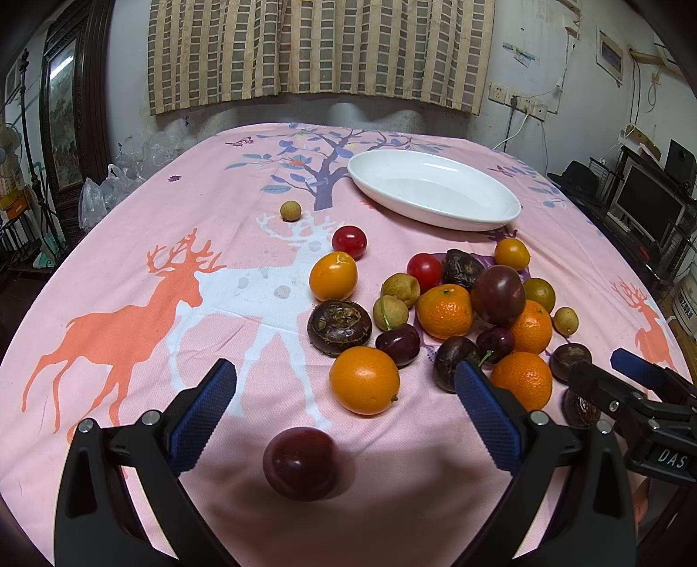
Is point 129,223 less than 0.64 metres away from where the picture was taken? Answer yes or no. Yes
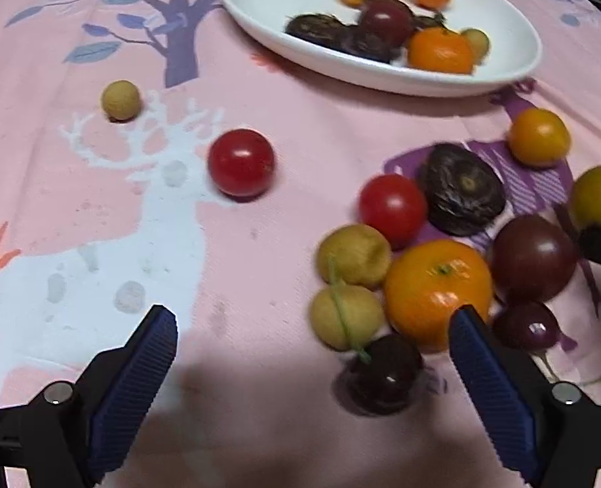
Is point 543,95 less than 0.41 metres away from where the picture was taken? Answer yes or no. Yes
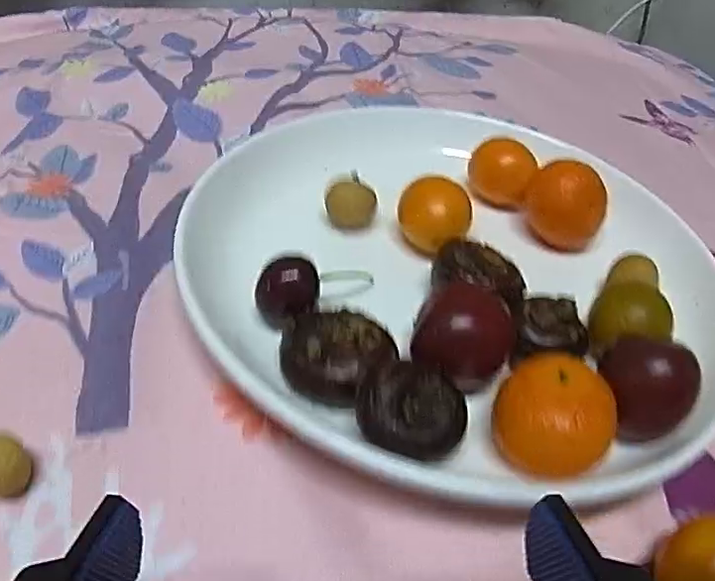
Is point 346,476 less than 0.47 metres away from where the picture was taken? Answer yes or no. Yes
